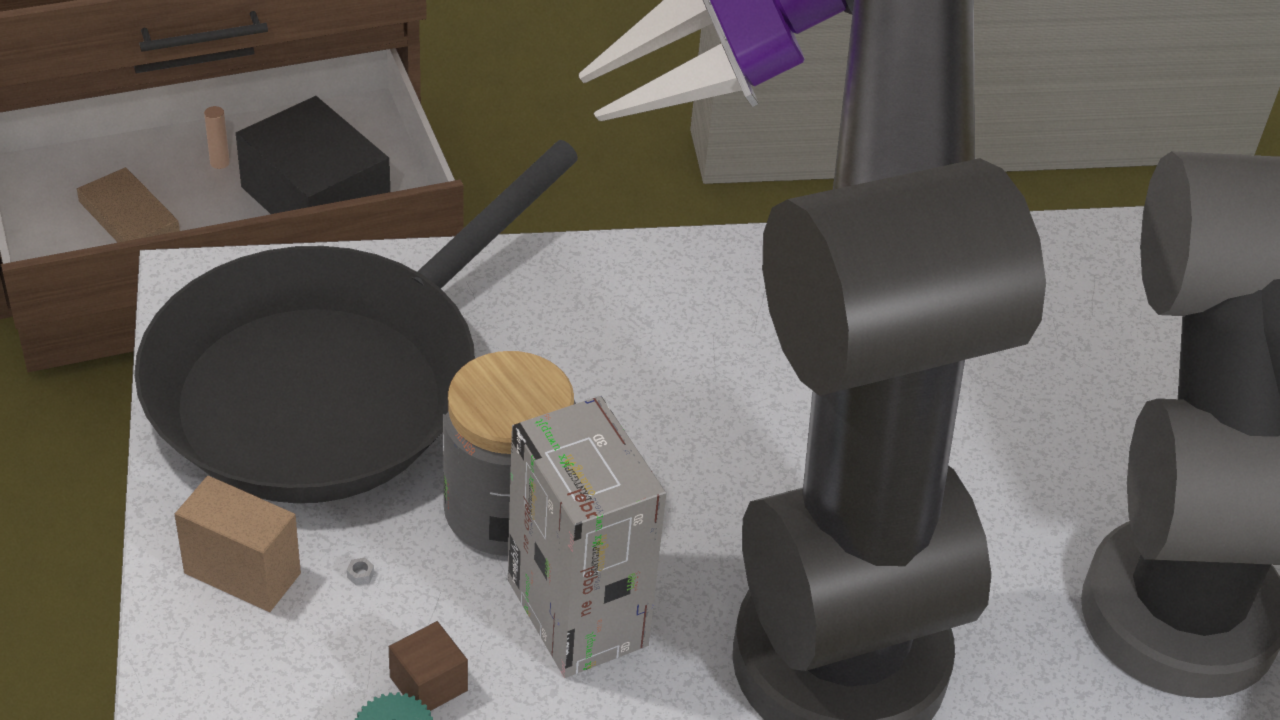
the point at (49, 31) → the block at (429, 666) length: 126 centimetres
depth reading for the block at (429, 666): 124 centimetres
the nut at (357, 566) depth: 133 centimetres
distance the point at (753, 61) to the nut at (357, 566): 48 centimetres
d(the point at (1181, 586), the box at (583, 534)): 40 centimetres
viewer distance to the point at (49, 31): 223 centimetres
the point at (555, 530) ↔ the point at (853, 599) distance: 19 centimetres
